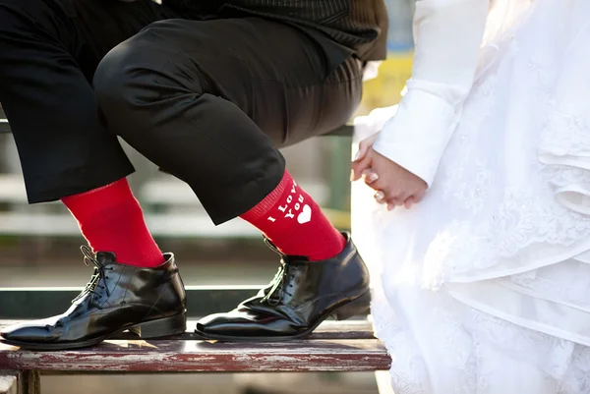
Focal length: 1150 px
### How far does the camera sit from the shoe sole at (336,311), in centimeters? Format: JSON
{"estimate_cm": 191.7}

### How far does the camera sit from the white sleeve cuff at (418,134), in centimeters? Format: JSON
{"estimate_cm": 180.6}

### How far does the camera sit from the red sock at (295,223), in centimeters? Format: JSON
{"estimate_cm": 183.8}

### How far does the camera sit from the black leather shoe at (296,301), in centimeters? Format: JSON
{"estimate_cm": 186.8}

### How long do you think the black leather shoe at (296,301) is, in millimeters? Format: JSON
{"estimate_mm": 290}

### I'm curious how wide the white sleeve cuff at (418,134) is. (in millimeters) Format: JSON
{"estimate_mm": 98}

